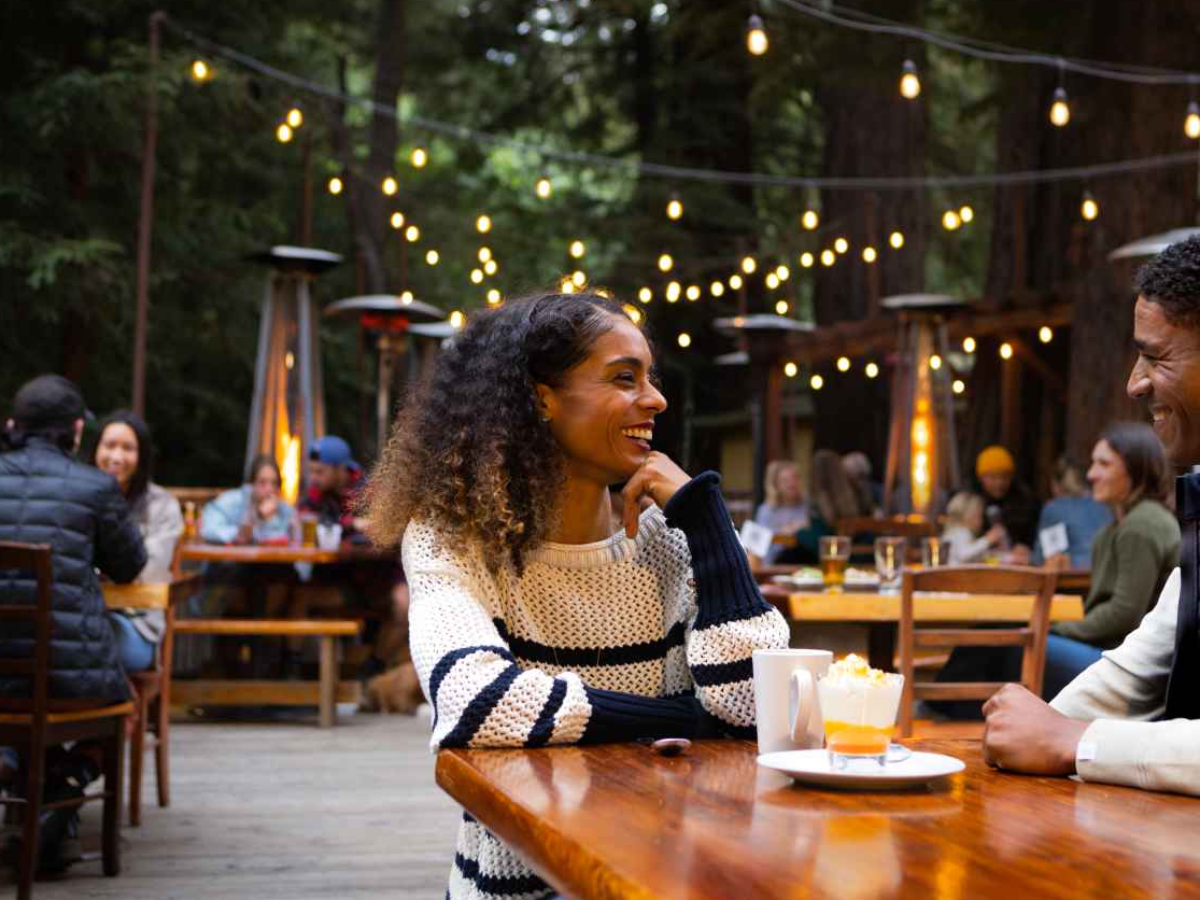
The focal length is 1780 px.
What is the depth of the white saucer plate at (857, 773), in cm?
228.5
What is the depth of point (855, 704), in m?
2.375
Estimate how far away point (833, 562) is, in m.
7.438
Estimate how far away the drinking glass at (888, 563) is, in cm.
764.5
